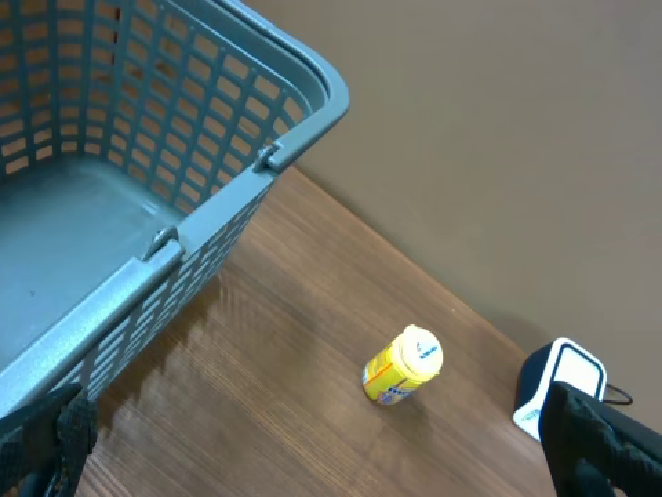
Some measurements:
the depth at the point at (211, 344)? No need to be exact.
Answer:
0.49 meters.
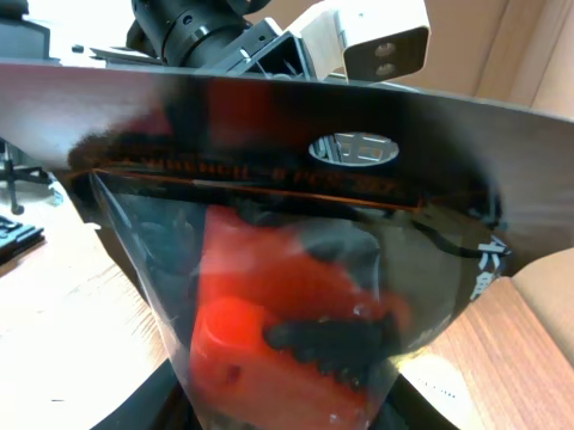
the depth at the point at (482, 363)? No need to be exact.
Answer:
0.47 meters.
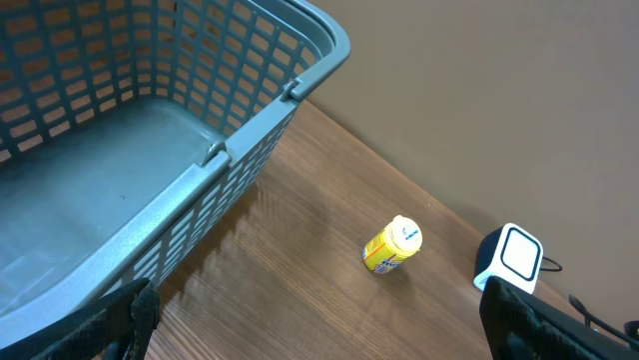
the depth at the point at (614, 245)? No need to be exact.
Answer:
0.59 meters.
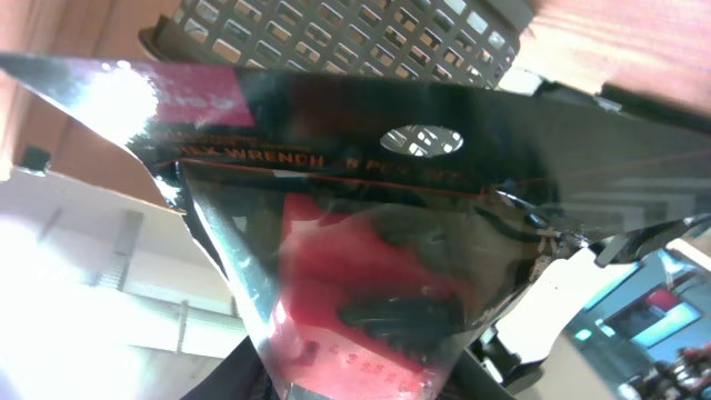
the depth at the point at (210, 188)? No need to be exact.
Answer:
0.08 meters.
